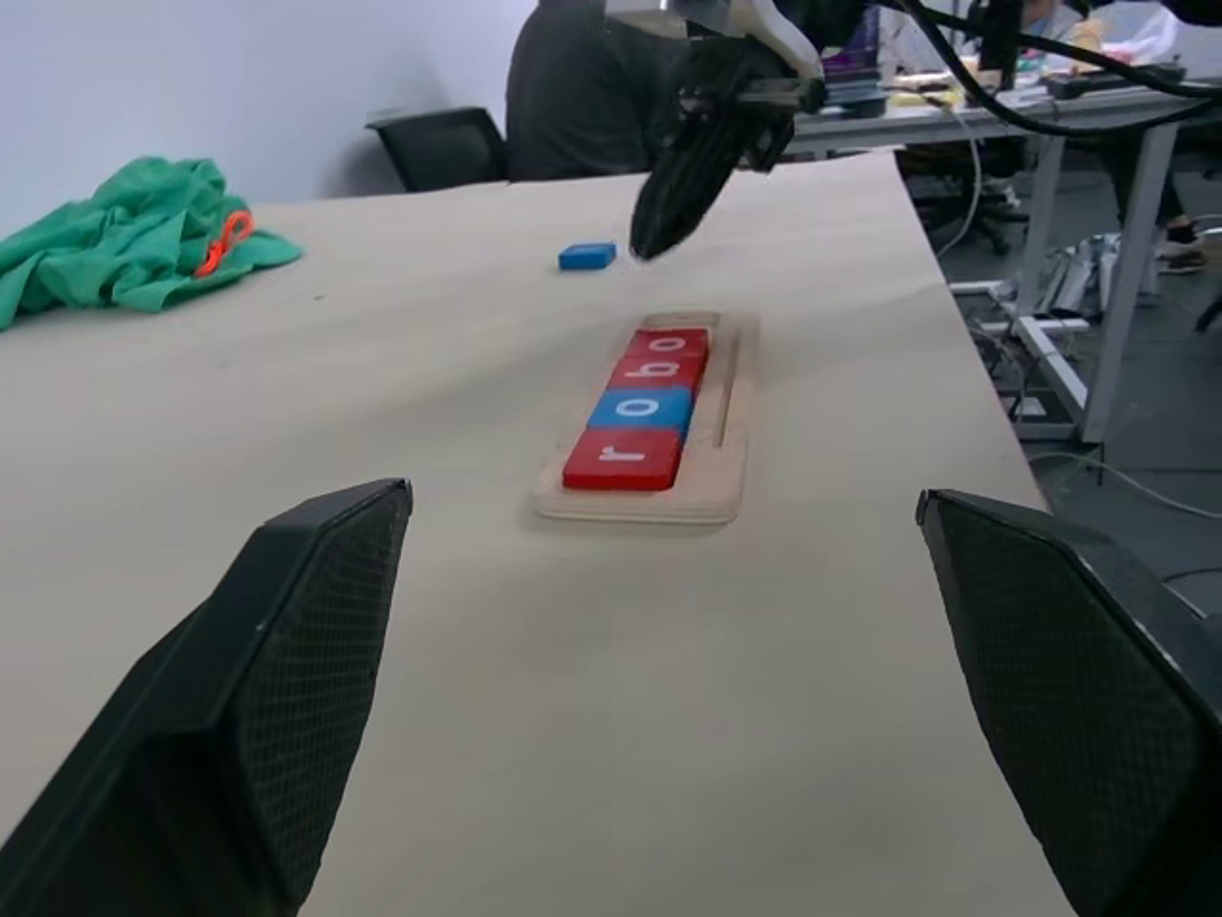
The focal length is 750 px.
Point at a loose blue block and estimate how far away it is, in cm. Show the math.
Location: (587, 255)
Opposite edges: (558, 256), (615, 256)
Apparent span = 615 − 558 = 57 px
Actual span ≈ 3.5 cm
Depth = focal length × actual span ÷ apparent span = 750 × 3.5 ÷ 57 = 46.1 cm
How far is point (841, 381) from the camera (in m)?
0.29
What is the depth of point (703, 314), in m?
0.34
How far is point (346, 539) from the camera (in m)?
0.08
